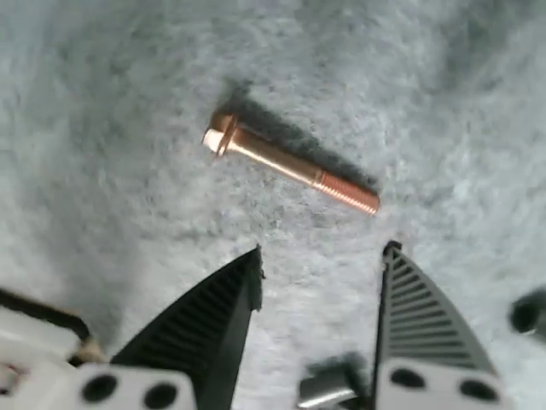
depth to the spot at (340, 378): 21.1 cm.
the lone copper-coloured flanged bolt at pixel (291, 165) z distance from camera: 15.3 cm.
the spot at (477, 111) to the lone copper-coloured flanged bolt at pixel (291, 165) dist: 7.0 cm.
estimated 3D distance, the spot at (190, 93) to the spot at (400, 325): 11.3 cm.
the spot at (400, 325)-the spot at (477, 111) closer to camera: The spot at (400, 325).
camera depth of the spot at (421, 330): 8.1 cm.
